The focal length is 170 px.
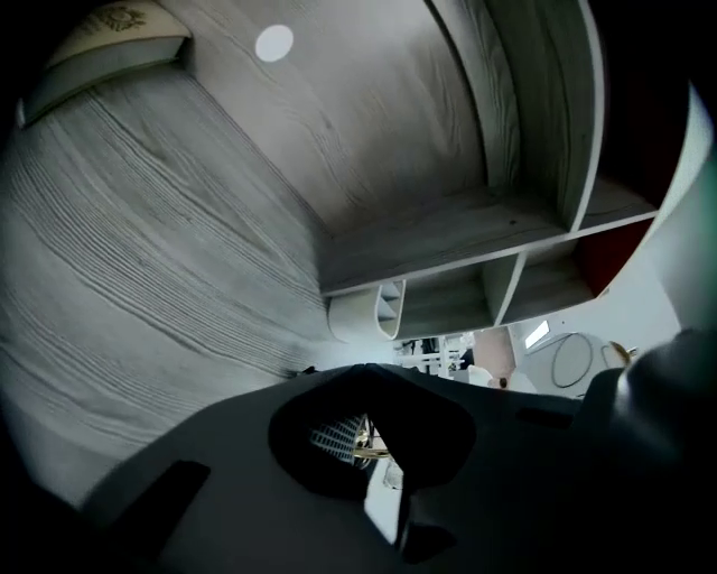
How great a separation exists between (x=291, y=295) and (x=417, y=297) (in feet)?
1.142

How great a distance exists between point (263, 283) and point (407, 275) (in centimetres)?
16.2

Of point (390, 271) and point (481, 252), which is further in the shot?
point (390, 271)

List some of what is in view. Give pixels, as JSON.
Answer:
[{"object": "desk", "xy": [136, 257]}]

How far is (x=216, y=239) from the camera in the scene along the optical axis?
131mm

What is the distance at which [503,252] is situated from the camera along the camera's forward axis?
0.467 ft

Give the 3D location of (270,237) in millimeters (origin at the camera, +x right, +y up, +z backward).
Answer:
(-110, 59, -190)

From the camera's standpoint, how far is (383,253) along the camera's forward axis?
22.8 centimetres

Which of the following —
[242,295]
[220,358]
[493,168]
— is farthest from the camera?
[493,168]

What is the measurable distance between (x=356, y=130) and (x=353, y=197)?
0.328 ft

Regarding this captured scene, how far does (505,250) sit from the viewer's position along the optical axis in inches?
5.52

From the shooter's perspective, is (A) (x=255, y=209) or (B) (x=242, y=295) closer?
(B) (x=242, y=295)

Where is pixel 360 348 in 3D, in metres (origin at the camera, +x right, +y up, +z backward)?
(0.001, -0.123, -0.317)

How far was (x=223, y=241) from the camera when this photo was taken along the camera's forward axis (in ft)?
0.450

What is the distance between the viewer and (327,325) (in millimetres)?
251

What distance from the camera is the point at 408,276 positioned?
0.634 ft

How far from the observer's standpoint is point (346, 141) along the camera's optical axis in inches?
7.20

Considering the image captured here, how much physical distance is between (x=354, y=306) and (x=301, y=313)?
7.4 cm
